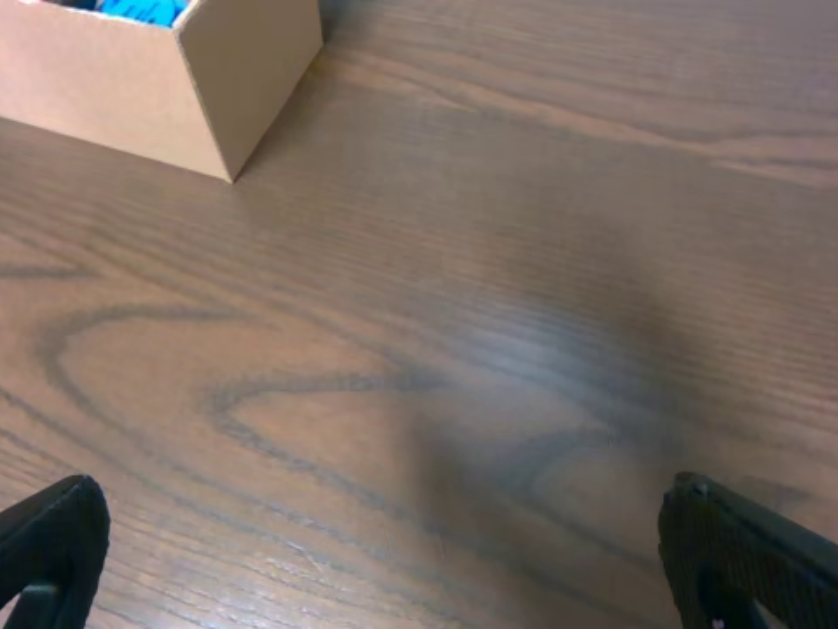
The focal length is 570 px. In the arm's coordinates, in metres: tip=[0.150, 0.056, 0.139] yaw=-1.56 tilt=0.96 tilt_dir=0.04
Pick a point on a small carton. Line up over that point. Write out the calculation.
Small carton: at (164, 93)
Spot straight below the gripper: (394, 591)
Gap right in the image ≈ -0.114 m
Gap up in the image ≈ 0.219 m
Image right, in the arm's axes = (cos(yaw), sin(yaw)) = (cos(-1.56), sin(-1.56)) = (0.011, -1.000)
Image up, in the arm's axes = (-sin(yaw), cos(yaw)) = (1.000, 0.011)
Move = gap right × image right + gap up × image up = -0.114 × (0.011, -1.000) + 0.219 × (1.000, 0.011) = (0.218, 0.116) m
Goal = tip + move = (0.150, 0.056) + (0.218, 0.116) = (0.368, 0.172) m
Length of the move = √(0.218² + 0.116²) = 0.247 m
Already lined up (within 0.02 m)? 0.247 ≥ 0.02, so no
